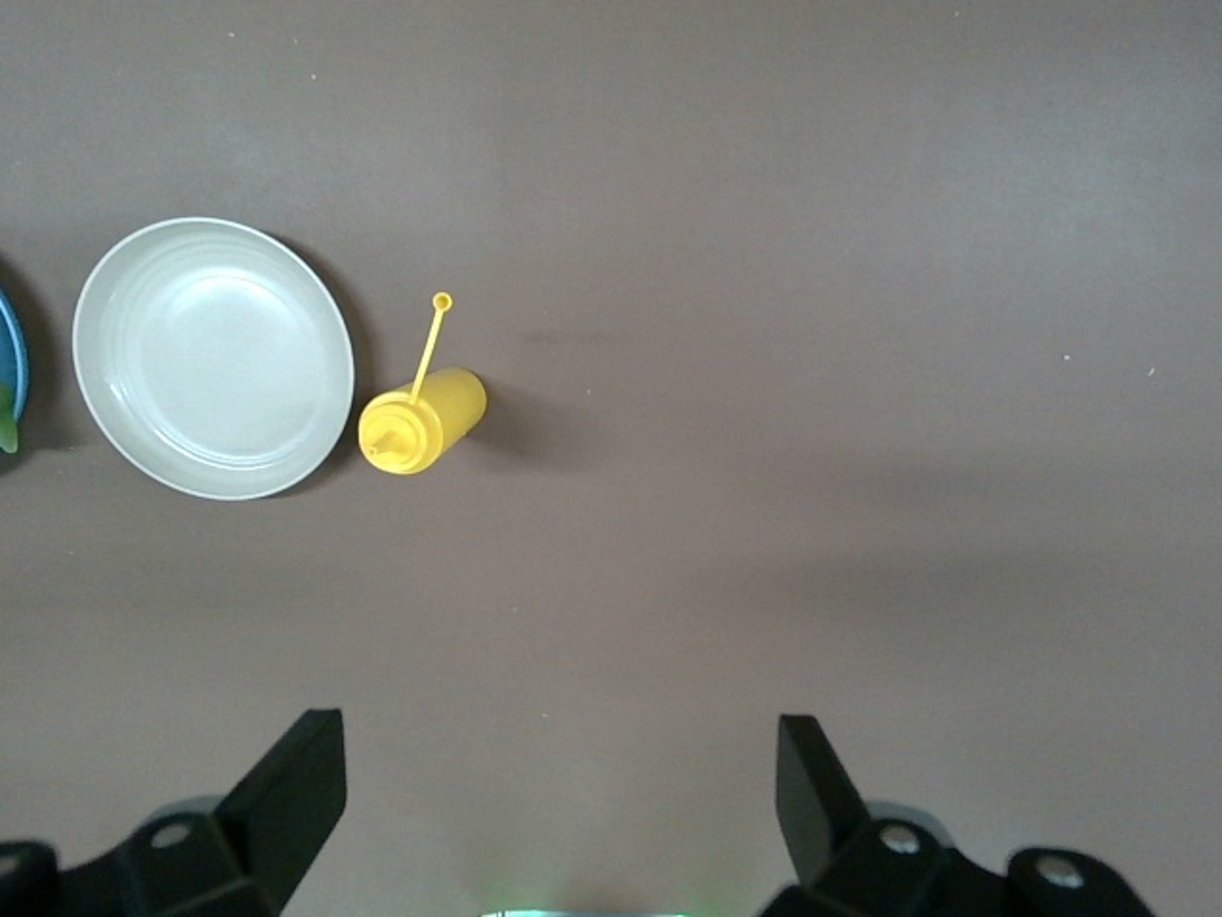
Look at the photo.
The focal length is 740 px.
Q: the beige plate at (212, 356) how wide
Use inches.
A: 7.8 in
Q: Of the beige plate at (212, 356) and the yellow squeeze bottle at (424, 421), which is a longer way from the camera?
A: the beige plate
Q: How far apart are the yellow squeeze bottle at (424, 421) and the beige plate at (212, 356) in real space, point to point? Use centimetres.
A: approx 23.8 cm
